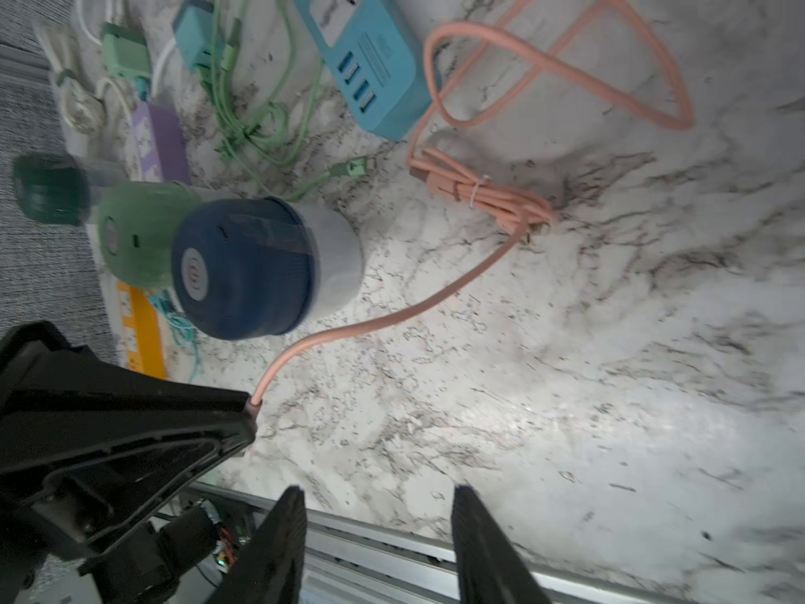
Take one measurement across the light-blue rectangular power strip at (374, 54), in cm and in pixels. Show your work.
Actual size ≈ 5.6 cm
Edge pixels: (334, 76), (413, 35)
Apparent size = sqrt((413 - 334)^2 + (76 - 35)^2) = 89 px
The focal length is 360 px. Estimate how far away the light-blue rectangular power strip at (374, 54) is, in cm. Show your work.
Distance from the camera = focal length * actual size / apparent size = 360 * 5.6 / 89 = 22.7 cm
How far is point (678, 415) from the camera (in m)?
0.177
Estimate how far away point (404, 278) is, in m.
0.262
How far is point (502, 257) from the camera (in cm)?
21.4
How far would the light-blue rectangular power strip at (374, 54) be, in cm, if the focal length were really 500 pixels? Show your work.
Distance from the camera = focal length * actual size / apparent size = 500 * 5.6 / 89 = 31.5 cm
